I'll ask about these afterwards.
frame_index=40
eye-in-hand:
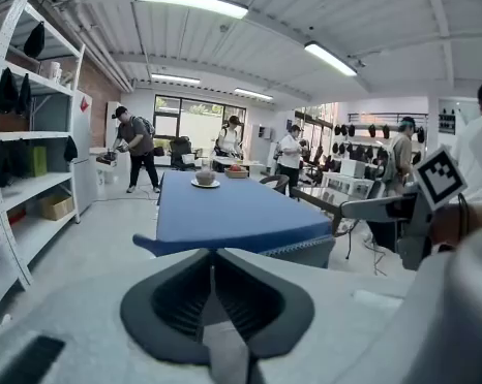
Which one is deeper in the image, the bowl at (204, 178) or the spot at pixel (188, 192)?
bowl at (204, 178)

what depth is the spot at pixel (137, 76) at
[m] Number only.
3.22

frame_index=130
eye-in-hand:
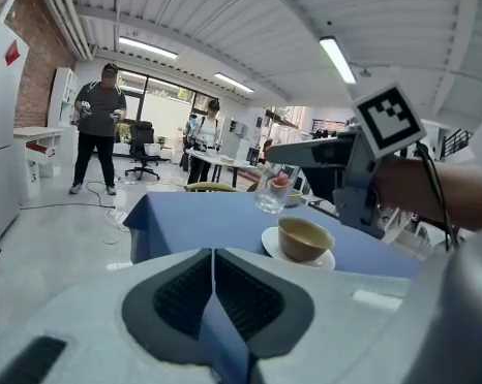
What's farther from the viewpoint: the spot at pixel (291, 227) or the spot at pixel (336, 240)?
spot at pixel (336, 240)

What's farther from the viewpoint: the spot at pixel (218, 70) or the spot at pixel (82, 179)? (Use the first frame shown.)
spot at pixel (218, 70)

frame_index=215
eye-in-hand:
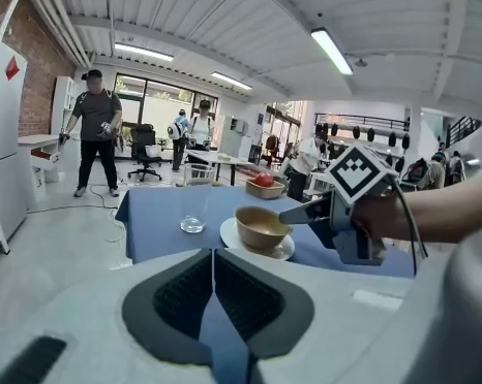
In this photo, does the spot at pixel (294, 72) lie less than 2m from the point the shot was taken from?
no

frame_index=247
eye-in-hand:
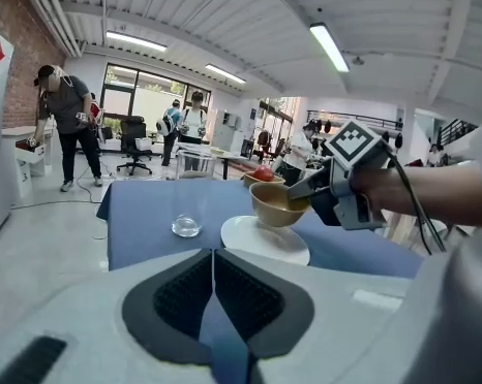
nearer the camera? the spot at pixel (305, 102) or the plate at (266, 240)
plate at (266, 240)

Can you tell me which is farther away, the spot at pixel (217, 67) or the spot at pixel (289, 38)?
spot at pixel (217, 67)

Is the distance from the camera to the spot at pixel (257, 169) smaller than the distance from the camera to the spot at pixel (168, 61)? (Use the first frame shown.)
no

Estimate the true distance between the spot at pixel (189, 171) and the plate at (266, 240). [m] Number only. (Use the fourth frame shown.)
0.17

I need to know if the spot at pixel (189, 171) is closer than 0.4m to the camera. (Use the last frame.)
yes

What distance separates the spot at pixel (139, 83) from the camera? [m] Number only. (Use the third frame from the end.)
3.11

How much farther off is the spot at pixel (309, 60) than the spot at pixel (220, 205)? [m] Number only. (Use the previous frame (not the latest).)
1.94

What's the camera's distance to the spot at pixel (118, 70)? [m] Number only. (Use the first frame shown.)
2.09

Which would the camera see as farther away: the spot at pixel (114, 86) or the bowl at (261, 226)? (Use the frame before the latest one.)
spot at pixel (114, 86)

